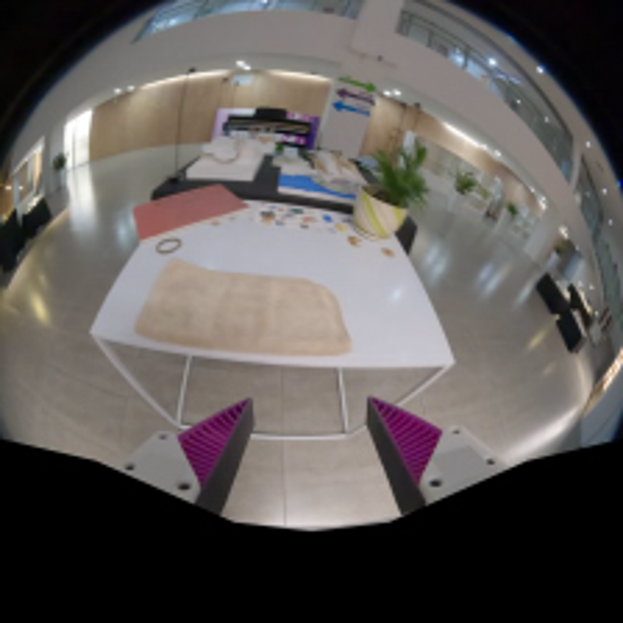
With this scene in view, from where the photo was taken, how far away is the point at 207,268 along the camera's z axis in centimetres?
51.9

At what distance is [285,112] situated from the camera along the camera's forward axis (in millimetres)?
2831

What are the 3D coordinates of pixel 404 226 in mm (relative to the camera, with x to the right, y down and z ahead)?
(430, -389, 1024)

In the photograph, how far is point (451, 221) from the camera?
398.8 centimetres

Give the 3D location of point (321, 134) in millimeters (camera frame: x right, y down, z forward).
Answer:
(141, -2639, 2951)

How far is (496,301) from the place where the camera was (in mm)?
2392

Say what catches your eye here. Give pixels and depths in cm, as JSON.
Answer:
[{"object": "white rectangular table", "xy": [390, 324], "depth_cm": 53.3}]

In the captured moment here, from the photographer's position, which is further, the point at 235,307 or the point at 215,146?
the point at 215,146

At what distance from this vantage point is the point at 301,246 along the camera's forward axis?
2.151ft

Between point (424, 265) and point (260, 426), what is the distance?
2.258m

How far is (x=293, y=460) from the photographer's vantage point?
0.966 metres

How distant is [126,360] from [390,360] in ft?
4.410

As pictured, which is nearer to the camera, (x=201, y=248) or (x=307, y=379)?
(x=201, y=248)

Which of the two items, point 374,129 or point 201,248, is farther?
point 374,129

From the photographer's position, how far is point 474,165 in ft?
15.514

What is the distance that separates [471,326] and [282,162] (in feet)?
6.799

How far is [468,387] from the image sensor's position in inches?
57.11

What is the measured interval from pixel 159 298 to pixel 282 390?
2.945 feet
